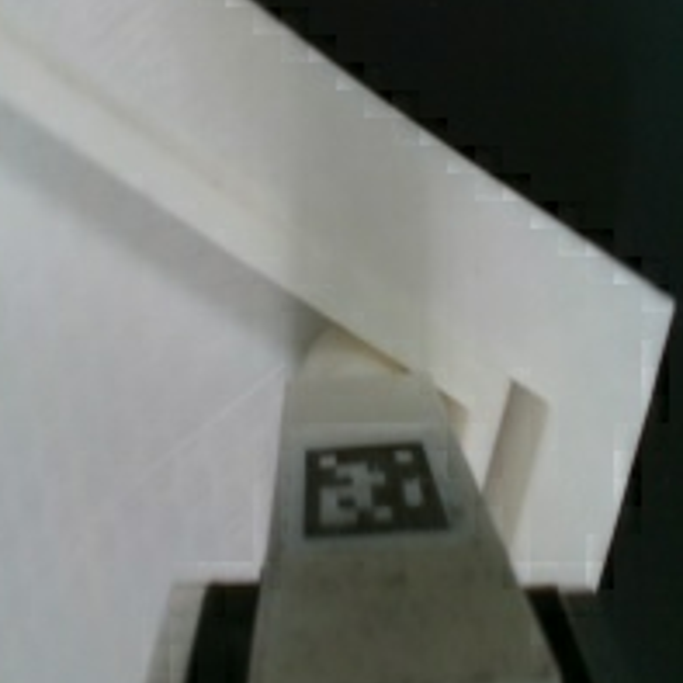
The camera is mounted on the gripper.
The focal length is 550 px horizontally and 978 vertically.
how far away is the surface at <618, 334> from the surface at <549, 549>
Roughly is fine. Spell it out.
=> Three centimetres
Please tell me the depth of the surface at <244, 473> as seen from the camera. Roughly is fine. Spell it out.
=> Fifteen centimetres
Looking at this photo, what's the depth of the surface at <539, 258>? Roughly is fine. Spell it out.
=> Eleven centimetres
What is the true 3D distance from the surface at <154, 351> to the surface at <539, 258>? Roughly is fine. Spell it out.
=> Nine centimetres
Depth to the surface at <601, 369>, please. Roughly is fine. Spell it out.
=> Eleven centimetres
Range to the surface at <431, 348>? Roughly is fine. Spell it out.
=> Eleven centimetres
